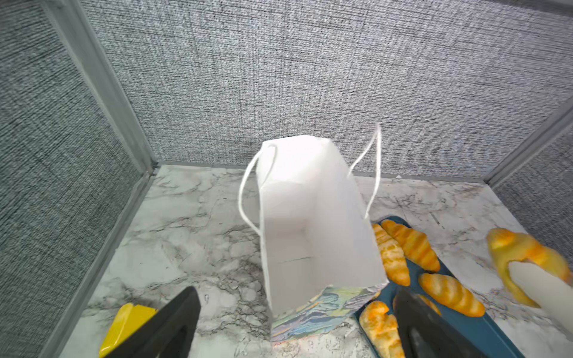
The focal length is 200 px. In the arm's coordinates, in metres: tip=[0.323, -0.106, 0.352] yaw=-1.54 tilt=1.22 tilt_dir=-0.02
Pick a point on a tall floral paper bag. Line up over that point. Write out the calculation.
Tall floral paper bag: at (309, 217)
Going straight down, the gripper lands: below the image
Error right in the image ≈ 0.076 m
Error up in the image ≈ 0.229 m
Image right, in the arm's axes = (cos(yaw), sin(yaw)) = (cos(-1.54), sin(-1.54)) = (0.031, -1.000)
Image up, in the arm's axes = (-sin(yaw), cos(yaw)) = (1.000, 0.031)
Move = error right * image right + error up * image up = 0.076 * (0.031, -1.000) + 0.229 * (1.000, 0.031) = (0.231, -0.069) m
Goal = tip + move = (0.323, -0.106) + (0.231, -0.069) = (0.554, -0.175) m
Distance to move = sqrt(0.231^2 + (-0.069)^2) = 0.241 m
Lined up before moving (within 0.02 m)? 0.241 >= 0.02, so no
